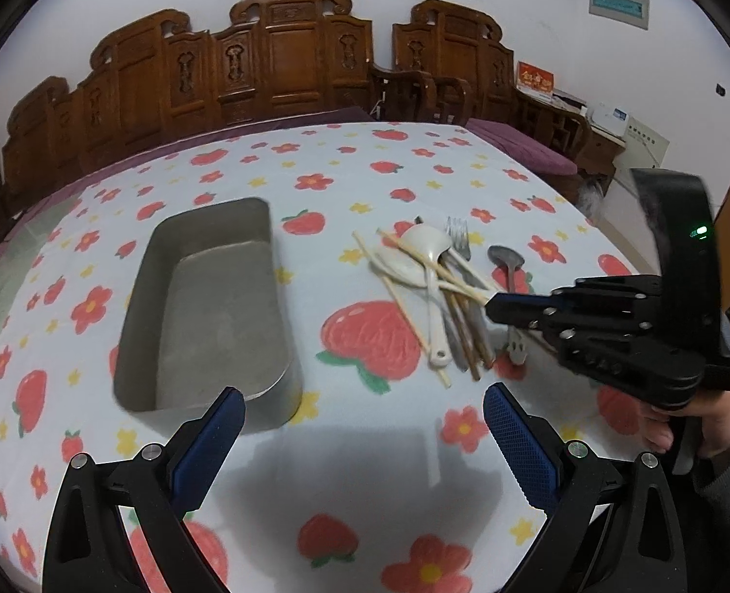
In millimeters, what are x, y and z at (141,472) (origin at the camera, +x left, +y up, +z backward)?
(60, -46, -52)

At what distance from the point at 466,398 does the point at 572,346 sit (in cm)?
9.7

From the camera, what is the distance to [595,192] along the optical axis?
1282 millimetres

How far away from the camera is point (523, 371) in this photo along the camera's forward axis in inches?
8.51

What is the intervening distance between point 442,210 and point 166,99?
128.7 cm

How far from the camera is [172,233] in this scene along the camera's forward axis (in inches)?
10.03

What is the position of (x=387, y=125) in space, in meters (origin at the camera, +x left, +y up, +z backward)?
(-0.054, 0.414, -0.635)

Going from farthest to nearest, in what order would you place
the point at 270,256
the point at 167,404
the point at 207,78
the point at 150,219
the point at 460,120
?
the point at 207,78 > the point at 460,120 > the point at 150,219 > the point at 270,256 > the point at 167,404

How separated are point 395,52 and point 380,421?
4.852 ft

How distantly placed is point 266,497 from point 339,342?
0.419 ft

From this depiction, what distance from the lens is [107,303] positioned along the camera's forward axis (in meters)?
0.238

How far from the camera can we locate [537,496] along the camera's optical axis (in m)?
0.061

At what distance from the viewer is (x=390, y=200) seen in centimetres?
37.8

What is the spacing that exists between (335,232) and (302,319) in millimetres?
124

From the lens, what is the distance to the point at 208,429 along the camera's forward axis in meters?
0.080

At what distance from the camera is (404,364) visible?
219mm

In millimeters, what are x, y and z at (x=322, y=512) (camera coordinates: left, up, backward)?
(25, -130, -144)

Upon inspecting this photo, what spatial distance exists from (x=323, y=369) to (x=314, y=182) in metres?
0.296

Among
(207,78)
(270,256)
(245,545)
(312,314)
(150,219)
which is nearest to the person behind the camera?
(245,545)

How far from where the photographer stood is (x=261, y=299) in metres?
0.252

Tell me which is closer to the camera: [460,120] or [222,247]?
[222,247]

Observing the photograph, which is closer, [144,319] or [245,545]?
[245,545]

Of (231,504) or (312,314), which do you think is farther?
(312,314)
